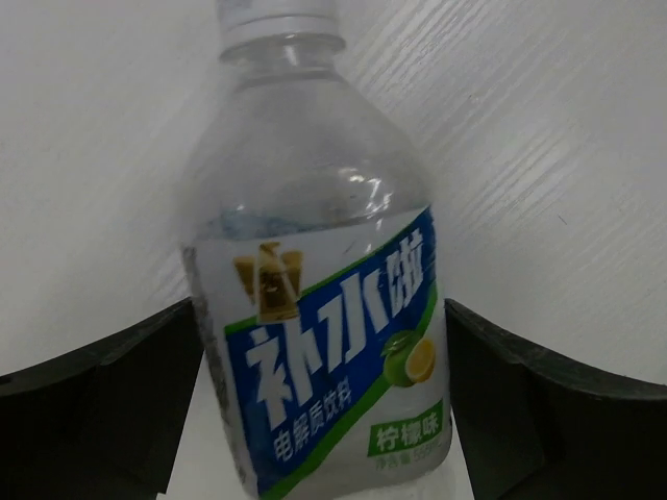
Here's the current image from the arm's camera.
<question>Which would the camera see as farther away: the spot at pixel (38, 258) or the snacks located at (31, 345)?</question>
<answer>I can't tell, because I don't see any snacks.</answer>
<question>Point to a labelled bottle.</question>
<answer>(318, 344)</answer>
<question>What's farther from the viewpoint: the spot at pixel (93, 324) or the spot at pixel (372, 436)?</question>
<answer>Looking at the spot at pixel (93, 324) and the spot at pixel (372, 436), the one further back is the spot at pixel (93, 324).</answer>
